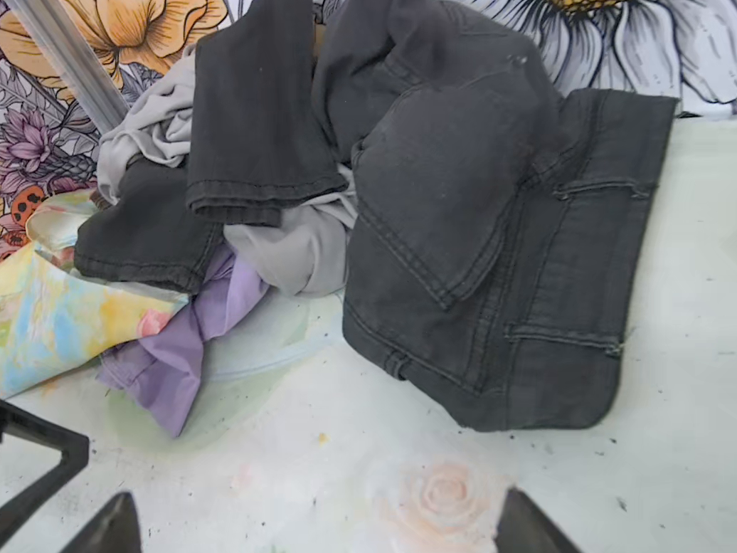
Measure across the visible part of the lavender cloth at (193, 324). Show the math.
True size ≈ 13.9 cm
Edge pixels: (134, 401), (244, 259)
Apparent size = sqrt((244 - 134)^2 + (401 - 259)^2) = 180 px
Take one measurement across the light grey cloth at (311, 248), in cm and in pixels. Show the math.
True size ≈ 7.4 cm
Edge pixels: (290, 208), (333, 291)
Apparent size = sqrt((333 - 290)^2 + (291 - 208)^2) = 93 px
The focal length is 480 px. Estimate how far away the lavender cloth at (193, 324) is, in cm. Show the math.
Distance from the camera = focal length * true size / apparent size = 480 * 13.9 / 180 = 37.1 cm
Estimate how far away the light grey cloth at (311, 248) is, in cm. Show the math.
Distance from the camera = focal length * true size / apparent size = 480 * 7.4 / 93 = 38.2 cm
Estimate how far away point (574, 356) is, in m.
0.260
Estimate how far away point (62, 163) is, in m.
0.672
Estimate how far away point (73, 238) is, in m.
0.491
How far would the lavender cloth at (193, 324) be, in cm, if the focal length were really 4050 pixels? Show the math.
Distance from the camera = focal length * true size / apparent size = 4050 * 13.9 / 180 = 312.8 cm
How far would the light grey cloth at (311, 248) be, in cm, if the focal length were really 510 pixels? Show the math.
Distance from the camera = focal length * true size / apparent size = 510 * 7.4 / 93 = 40.6 cm
